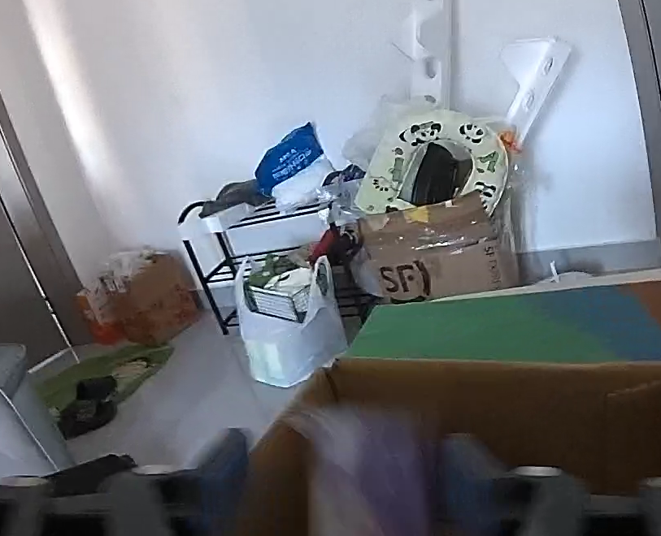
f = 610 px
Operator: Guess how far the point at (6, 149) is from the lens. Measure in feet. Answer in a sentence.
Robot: It's 7.6 feet away.
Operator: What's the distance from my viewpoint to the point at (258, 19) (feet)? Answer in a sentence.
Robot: Its depth is about 6.2 feet.
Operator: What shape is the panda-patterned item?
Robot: A rounded ring
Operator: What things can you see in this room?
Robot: There are cardboard boxes, a black-framed rack, a filled white plastic bag, a blue bag, a panda-patterned ring, dark footwear and a green mat.
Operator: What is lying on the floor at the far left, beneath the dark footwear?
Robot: A green mat
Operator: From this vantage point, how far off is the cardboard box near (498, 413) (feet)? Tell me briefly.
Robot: 0.8 feet, roughly.
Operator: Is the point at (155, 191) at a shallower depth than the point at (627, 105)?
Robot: nope
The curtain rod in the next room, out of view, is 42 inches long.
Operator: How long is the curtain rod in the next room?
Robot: The curtain rod is 42 inches long.
